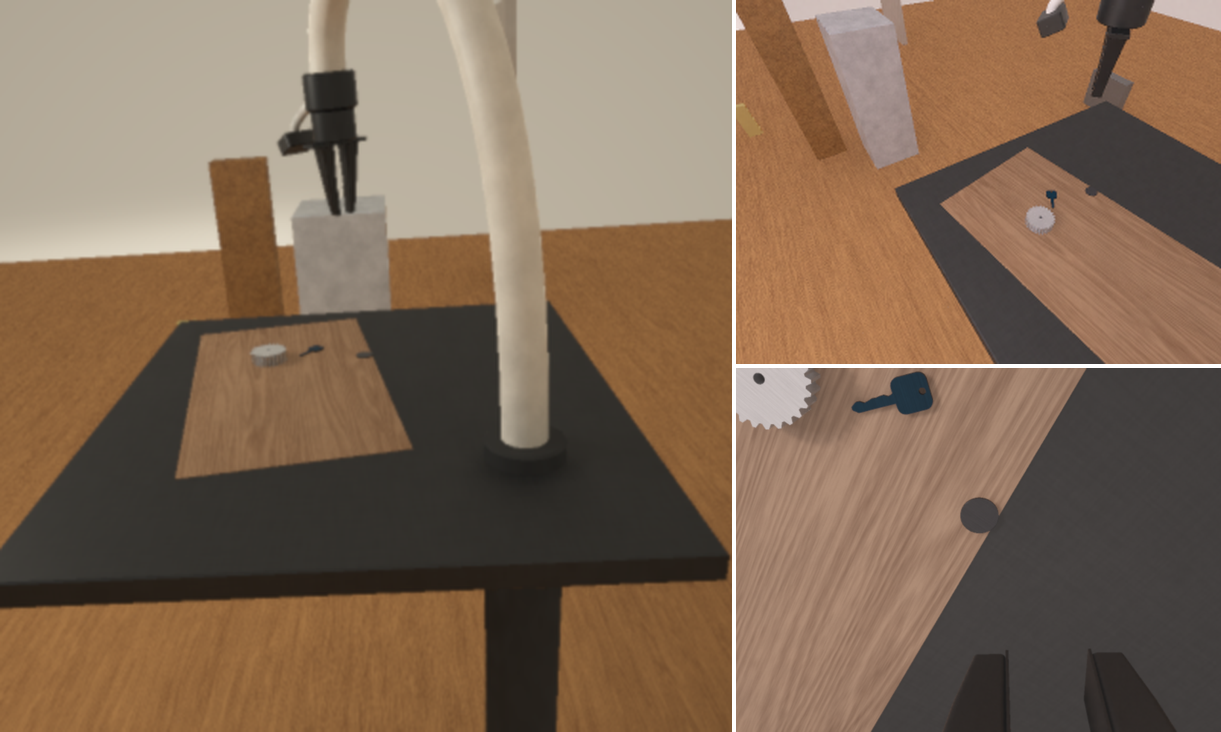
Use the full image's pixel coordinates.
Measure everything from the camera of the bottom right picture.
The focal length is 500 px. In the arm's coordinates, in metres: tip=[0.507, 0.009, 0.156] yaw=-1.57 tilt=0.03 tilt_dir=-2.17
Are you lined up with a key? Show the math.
Key: at (902, 395)
Where the gripper would land: (1008, 432)
Gap right in the picture ≈ -0.060 m
Gap up in the picture ≈ 0.023 m
Picture right, in the arm's axes = (cos(yaw), sin(yaw)) = (cos(-1.57), sin(-1.57)) = (0.001, -1.000)
Picture up, in the arm's axes = (-sin(yaw), cos(yaw)) = (1.000, 0.001)
Move = gap right * picture right + gap up * picture up = -0.060 * (0.001, -1.000) + 0.023 * (1.000, 0.001) = (0.023, 0.060) m
Goal = tip + move = (0.507, 0.009) + (0.023, 0.060) = (0.530, 0.069) m
Length of the move = sqrt(0.023^2 + 0.060^2) = 0.064 m
Lined up (within 0.02 m)? 0.064 >= 0.02, so no
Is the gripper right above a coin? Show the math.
Coin: at (979, 515)
Where the gripper would land: (1008, 432)
Gap right in the picture ≈ -0.019 m
Gap up in the picture ≈ -0.053 m
Picture right, in the arm's axes = (cos(yaw), sin(yaw)) = (cos(-1.57), sin(-1.57)) = (0.001, -1.000)
Picture up, in the arm's axes = (-sin(yaw), cos(yaw)) = (1.000, 0.001)
Move = gap right * picture right + gap up * picture up = -0.019 * (0.001, -1.000) + (-0.053) * (1.000, 0.001) = (-0.053, 0.019) m
Goal = tip + move = (0.507, 0.009) + (-0.053, 0.019) = (0.454, 0.028) m
Length of the move = sqrt((-0.053)^2 + 0.019^2) = 0.056 m
Lined up (within 0.02 m)? 0.056 >= 0.02, so no
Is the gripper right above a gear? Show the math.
Gear: at (766, 393)
Where the gripper would land: (1008, 432)
Gap right in the picture ≈ -0.129 m
Gap up in the picture ≈ 0.028 m
Picture right, in the arm's axes = (cos(yaw), sin(yaw)) = (cos(-1.57), sin(-1.57)) = (0.001, -1.000)
Picture up, in the arm's axes = (-sin(yaw), cos(yaw)) = (1.000, 0.001)
Move = gap right * picture right + gap up * picture up = -0.129 * (0.001, -1.000) + 0.028 * (1.000, 0.001) = (0.028, 0.129) m
Goal = tip + move = (0.507, 0.009) + (0.028, 0.129) = (0.535, 0.138) m
Length of the move = sqrt(0.028^2 + 0.129^2) = 0.132 m
Lined up (within 0.02 m)? 0.132 >= 0.02, so no
